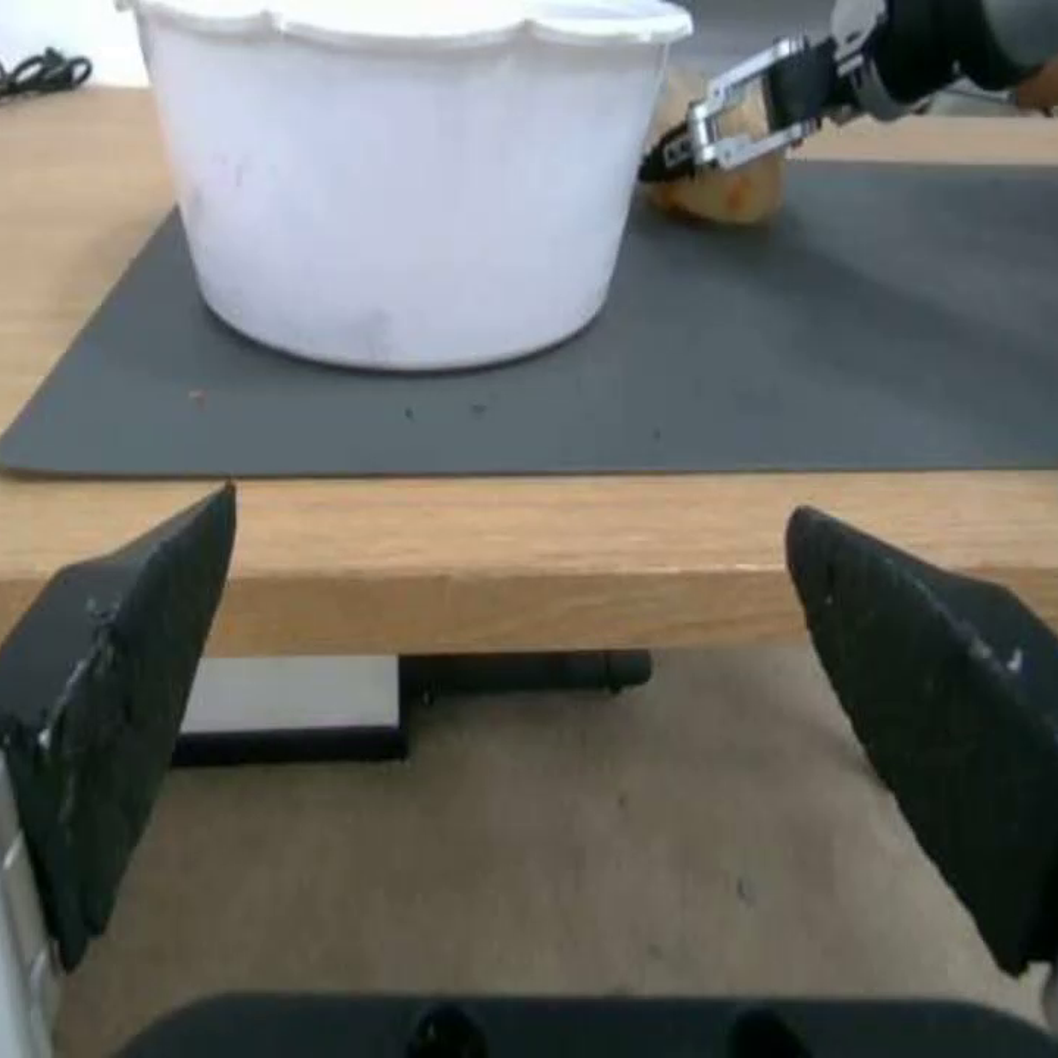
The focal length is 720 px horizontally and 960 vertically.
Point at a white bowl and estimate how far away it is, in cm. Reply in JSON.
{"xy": [403, 171], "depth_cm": 23.3}
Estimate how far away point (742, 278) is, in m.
0.367
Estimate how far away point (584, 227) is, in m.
0.272
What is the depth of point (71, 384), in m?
0.265
